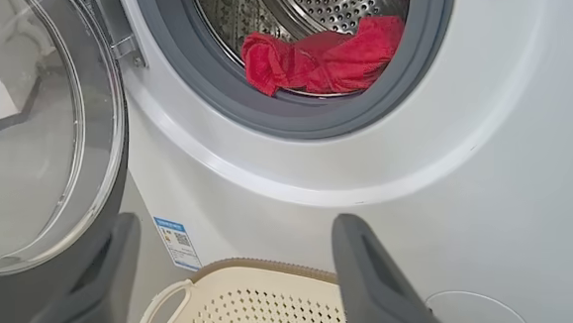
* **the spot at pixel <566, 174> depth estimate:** 385 mm
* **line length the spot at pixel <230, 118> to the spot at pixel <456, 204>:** 248 mm
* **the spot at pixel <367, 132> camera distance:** 472 mm
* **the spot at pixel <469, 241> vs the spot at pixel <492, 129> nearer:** the spot at pixel <492, 129>
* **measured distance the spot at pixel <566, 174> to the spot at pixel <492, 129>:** 60 mm
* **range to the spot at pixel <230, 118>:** 545 mm
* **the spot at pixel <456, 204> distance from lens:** 448 mm
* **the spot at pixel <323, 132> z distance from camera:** 495 mm
